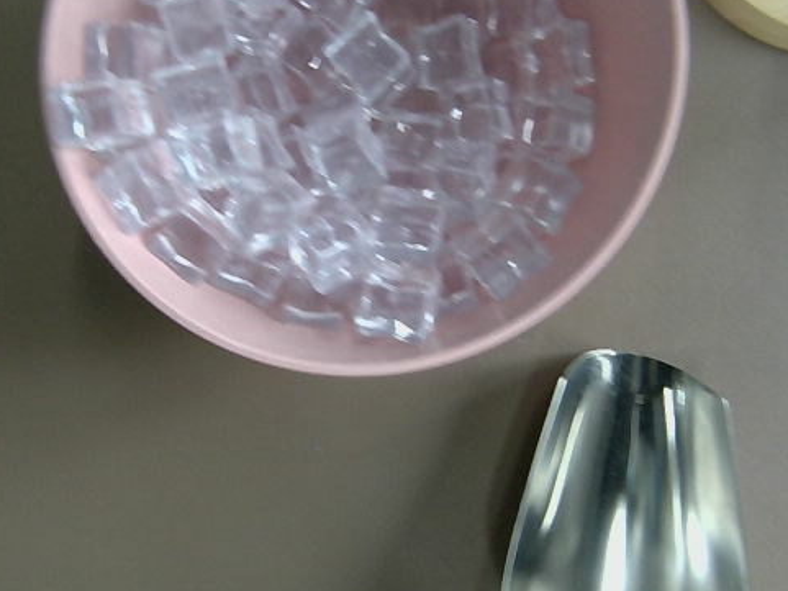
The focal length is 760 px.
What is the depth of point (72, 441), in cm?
34.1
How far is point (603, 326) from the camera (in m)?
0.337
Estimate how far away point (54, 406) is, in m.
0.341
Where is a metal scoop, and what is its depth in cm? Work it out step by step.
Location: (626, 573)
Edges: (520, 511), (738, 511)
Span in the image = 738 - 520 = 218 px
True span ≈ 9.3 cm
Distance from the camera = focal length · true span / span in the image = 760 · 9.3 / 218 = 32.4 cm
